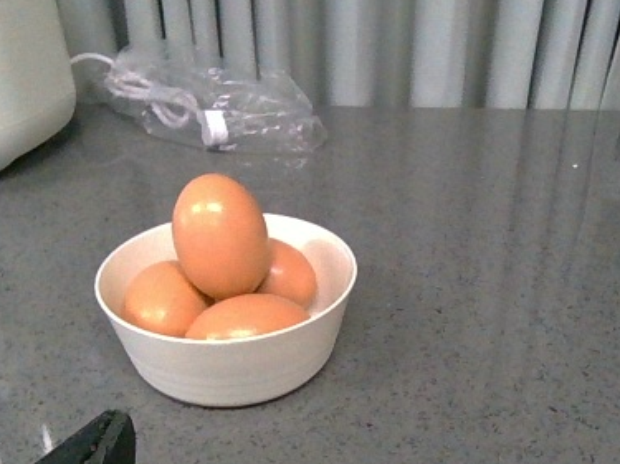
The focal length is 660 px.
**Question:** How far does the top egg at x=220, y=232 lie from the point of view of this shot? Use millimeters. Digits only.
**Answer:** 290

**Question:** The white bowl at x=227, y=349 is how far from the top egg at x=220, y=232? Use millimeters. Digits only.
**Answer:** 56

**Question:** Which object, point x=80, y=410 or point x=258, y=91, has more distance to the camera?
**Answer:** point x=258, y=91

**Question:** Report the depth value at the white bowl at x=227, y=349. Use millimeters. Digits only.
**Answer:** 259

